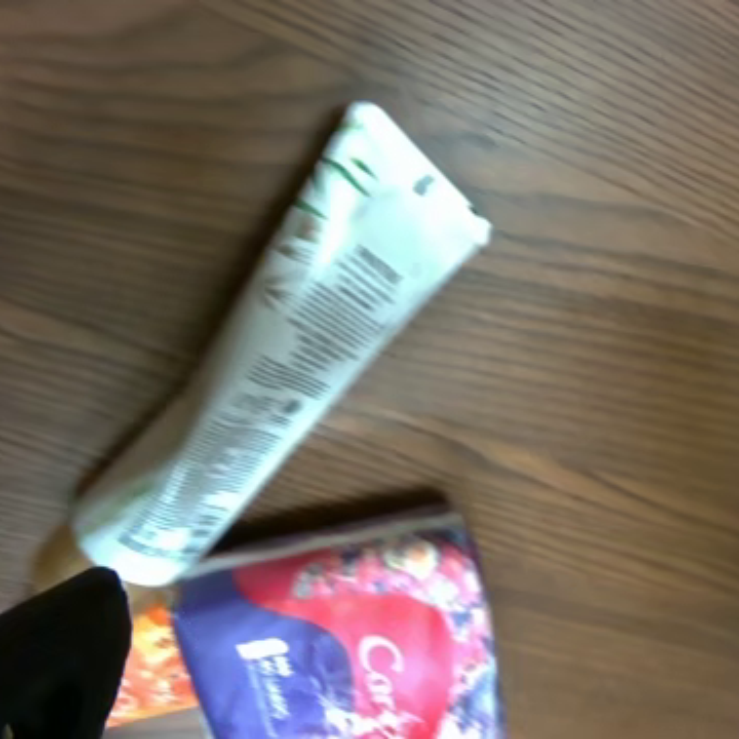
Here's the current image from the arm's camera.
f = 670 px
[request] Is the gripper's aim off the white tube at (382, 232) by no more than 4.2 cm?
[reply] yes
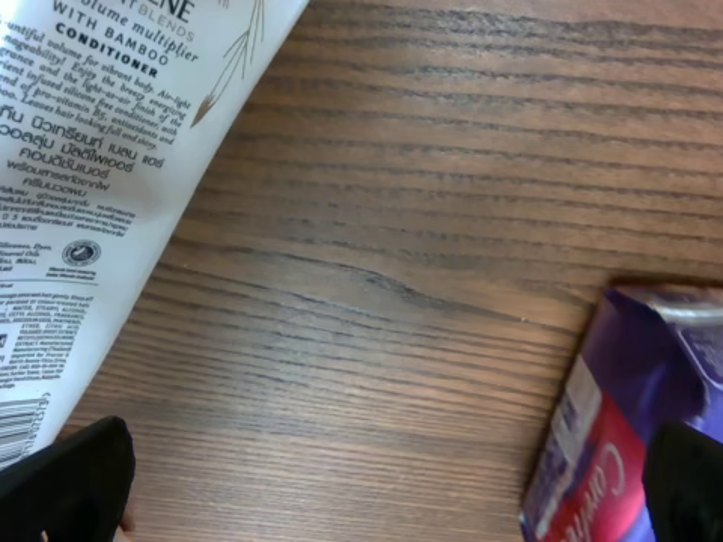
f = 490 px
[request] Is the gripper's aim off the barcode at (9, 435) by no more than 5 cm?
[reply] no
